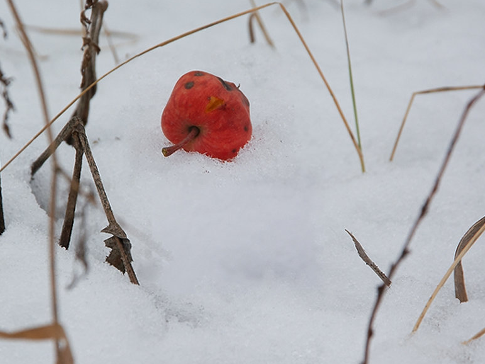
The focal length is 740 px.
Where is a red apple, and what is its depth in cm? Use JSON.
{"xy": [206, 116], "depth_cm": 46.6}
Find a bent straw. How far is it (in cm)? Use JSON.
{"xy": [187, 34], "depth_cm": 45.4}
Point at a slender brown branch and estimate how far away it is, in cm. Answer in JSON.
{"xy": [406, 252], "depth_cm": 34.2}
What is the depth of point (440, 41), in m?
0.70
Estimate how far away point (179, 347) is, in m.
0.42
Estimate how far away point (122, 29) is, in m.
0.68
